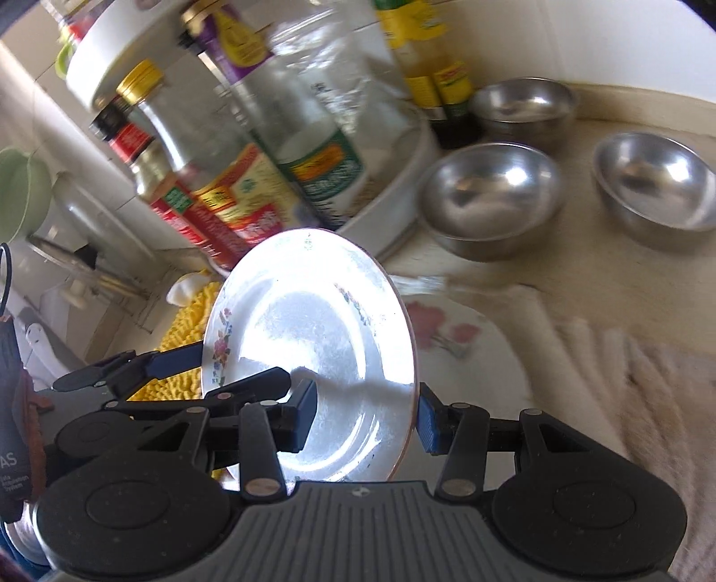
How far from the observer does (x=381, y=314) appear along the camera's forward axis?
14.0 cm

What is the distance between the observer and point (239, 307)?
0.680 feet

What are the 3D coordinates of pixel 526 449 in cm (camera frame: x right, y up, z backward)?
(4.2, -3.4, -6.9)

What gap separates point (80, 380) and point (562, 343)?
31.2 centimetres

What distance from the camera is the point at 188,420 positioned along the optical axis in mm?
80

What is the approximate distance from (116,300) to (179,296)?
0.33m

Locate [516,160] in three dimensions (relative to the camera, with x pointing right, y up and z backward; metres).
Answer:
(0.125, 0.116, -0.222)

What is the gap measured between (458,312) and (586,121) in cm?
29.2

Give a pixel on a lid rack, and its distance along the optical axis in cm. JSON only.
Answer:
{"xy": [81, 269], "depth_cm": 41.4}

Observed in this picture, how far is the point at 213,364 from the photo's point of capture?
9.03 inches

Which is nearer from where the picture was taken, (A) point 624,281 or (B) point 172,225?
(A) point 624,281

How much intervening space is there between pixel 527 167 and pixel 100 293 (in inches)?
24.47

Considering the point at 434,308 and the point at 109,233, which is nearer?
the point at 434,308

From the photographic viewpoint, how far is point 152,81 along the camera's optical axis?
15.5cm

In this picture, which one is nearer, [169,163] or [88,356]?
[169,163]

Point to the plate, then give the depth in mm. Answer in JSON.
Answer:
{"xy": [313, 349], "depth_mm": 169}

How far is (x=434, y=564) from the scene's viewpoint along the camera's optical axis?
0.124 feet

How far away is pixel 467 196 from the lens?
0.24 metres

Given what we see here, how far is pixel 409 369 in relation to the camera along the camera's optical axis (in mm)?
125
